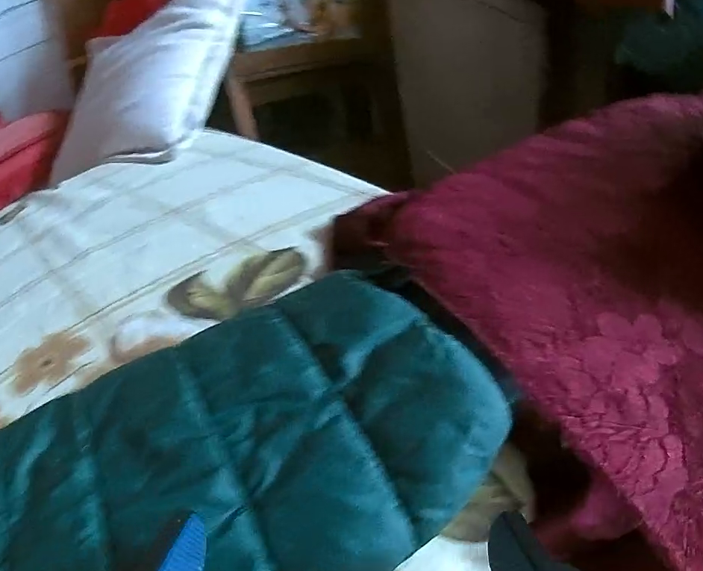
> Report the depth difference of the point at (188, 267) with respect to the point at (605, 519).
The depth of the point at (188, 267) exceeds that of the point at (605, 519) by 16.9 cm.
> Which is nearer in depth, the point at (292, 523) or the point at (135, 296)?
Of the point at (292, 523) and the point at (135, 296), the one in front from the camera's view is the point at (292, 523).
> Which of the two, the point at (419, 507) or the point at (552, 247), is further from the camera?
Between the point at (419, 507) and the point at (552, 247), the object deeper in the scene is the point at (552, 247).
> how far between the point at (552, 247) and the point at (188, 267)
Taking depth into account, the point at (552, 247) and the point at (188, 267) are 22.7 cm apart.
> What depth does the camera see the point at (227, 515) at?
The range from the camera to the point at (227, 515) is 13.0 cm.
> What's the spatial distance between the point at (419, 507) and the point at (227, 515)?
The distance from the point at (419, 507) to the point at (227, 515) is 6.3 cm.
